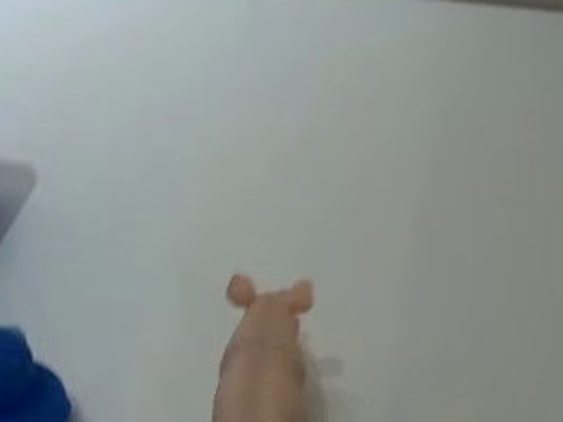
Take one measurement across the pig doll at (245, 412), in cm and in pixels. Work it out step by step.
Physical span ~ 2.9 cm
Edges: (212, 410), (302, 416)
Span in pixels = sqrt((302 - 212)**2 + (416 - 410)**2) = 90 px
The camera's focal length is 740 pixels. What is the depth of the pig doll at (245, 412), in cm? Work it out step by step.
Distance from the camera = focal length * physical span / span in pixels = 740 * 2.9 / 90 = 23.8 cm
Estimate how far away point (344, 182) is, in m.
0.378
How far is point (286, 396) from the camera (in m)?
0.242
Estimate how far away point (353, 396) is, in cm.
29.2
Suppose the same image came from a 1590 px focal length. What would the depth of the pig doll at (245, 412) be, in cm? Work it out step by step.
Distance from the camera = focal length * physical span / span in pixels = 1590 * 2.9 / 90 = 51.2 cm
